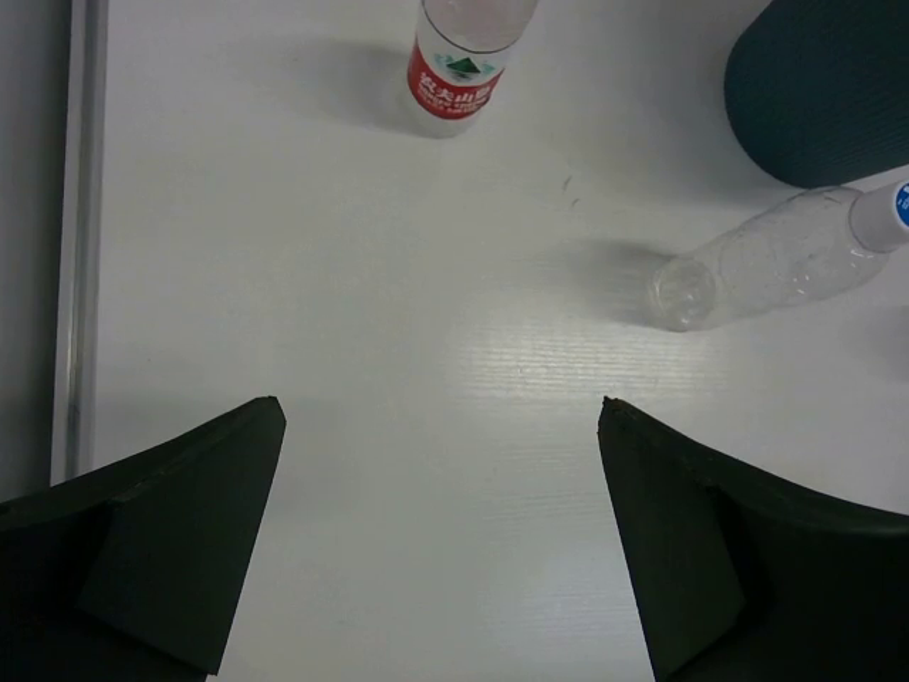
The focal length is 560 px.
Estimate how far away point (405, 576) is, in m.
0.412
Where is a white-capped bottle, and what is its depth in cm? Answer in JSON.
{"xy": [815, 247], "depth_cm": 29.7}
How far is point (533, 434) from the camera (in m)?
0.434
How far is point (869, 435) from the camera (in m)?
0.482
